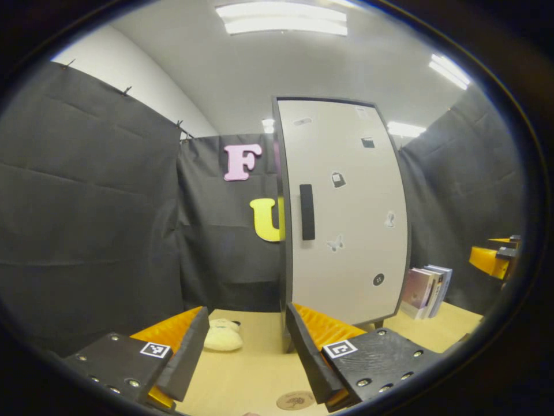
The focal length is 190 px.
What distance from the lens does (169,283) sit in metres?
0.891

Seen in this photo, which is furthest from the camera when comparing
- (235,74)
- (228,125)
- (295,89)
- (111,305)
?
(228,125)

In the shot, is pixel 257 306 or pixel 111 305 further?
pixel 257 306

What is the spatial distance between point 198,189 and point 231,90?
2.030 meters

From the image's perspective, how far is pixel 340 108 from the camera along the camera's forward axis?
0.576 metres

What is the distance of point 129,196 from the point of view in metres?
0.742

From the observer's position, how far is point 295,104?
567mm

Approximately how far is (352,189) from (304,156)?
0.586 ft

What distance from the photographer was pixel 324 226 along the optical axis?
494mm

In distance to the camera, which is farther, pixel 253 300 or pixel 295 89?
pixel 295 89

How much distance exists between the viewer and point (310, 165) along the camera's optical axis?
52.2 centimetres

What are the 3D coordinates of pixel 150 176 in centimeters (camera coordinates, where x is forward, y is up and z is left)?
(92.3, 22.8, 76.1)

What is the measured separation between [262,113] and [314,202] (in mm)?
2926

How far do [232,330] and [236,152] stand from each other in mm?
1348

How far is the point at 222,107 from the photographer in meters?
2.496

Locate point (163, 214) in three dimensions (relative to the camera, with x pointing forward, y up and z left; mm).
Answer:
(994, -42, 703)

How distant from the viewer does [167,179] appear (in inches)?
42.28

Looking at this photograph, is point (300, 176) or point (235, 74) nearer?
point (300, 176)

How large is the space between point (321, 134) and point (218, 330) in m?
0.830

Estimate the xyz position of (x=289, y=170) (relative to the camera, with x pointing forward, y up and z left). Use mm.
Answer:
(516, 119, -39)

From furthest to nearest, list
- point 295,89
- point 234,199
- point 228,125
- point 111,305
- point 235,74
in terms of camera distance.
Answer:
point 228,125
point 295,89
point 235,74
point 234,199
point 111,305

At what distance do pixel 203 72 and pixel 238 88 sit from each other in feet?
1.975

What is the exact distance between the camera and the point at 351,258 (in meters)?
0.483
